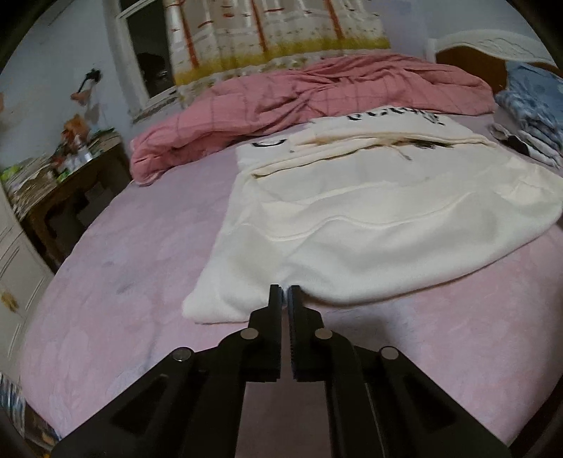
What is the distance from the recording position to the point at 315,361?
69mm

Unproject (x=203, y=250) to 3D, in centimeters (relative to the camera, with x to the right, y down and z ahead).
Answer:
(-8.8, 1.8, 23.7)

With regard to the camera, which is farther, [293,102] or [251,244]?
[293,102]

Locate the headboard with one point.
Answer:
(468, 60)

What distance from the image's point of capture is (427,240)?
0.146 m

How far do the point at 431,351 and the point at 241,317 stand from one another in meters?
0.133

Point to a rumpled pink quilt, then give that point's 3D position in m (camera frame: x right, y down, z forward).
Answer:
(317,92), at (0.136, -0.523, 0.660)

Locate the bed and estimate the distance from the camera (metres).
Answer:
(123, 254), 0.286 metres

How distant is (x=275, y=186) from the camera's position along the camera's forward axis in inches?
12.69

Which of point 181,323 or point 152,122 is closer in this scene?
point 181,323

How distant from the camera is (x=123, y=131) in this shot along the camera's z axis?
3.638 feet

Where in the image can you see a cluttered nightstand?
(67,183)

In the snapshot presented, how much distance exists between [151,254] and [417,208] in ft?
1.073

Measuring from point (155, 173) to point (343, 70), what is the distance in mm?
868

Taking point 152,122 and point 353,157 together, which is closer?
point 353,157

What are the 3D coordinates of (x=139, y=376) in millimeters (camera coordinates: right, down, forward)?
(-116, 116, 121)

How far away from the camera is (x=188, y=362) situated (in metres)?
0.060

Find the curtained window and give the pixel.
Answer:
(148, 53)

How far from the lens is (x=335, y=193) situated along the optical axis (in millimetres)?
246

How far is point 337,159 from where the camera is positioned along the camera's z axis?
351 millimetres

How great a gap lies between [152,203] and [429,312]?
1.730ft

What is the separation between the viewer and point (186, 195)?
0.403 metres
